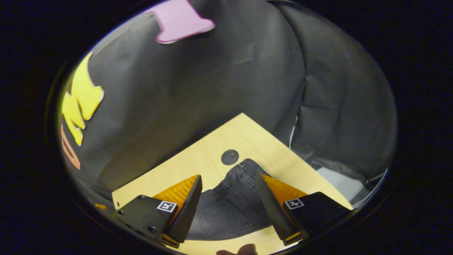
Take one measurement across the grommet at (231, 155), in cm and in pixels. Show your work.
Real size ≈ 5.7 cm
Endpoints: (221, 161), (238, 153)
Size in the image = √((238 - 221)² + (161 - 153)²) = 19 px
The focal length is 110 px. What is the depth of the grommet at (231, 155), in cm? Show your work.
Distance = focal length · real size / size in the image = 110 · 5.7 / 19 = 33.0 cm
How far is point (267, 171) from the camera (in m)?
0.254
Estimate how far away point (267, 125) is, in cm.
52.2
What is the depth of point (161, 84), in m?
0.253
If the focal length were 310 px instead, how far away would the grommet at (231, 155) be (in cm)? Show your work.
Distance = focal length · real size / size in the image = 310 · 5.7 / 19 = 93.0 cm
